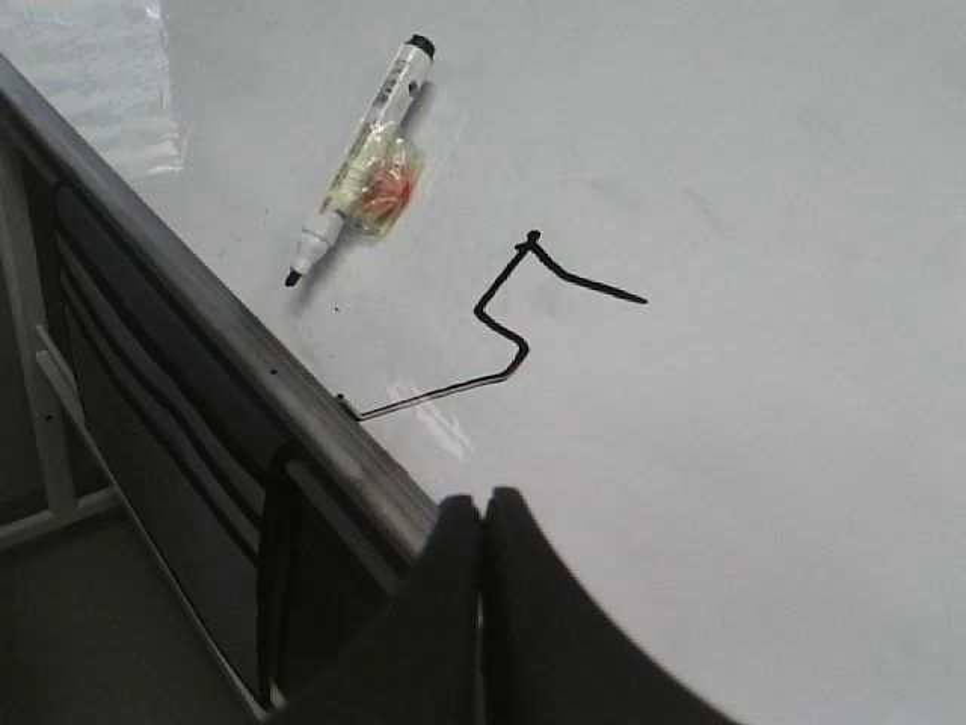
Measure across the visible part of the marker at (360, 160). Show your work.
Actual size ~ 13.6 cm
Endpoints: (293, 284), (426, 40)
Size in the image = sqrt((426 - 293)**2 + (284 - 40)**2) = 278 px
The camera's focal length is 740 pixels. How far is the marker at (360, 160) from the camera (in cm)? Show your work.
Distance from the camera = focal length * actual size / size in the image = 740 * 13.6 / 278 = 36.2 cm
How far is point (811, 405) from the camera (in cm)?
23.9
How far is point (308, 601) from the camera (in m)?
0.503
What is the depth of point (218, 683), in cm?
104.5
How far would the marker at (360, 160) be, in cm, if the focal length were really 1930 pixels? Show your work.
Distance from the camera = focal length * actual size / size in the image = 1930 * 13.6 / 278 = 94.4 cm
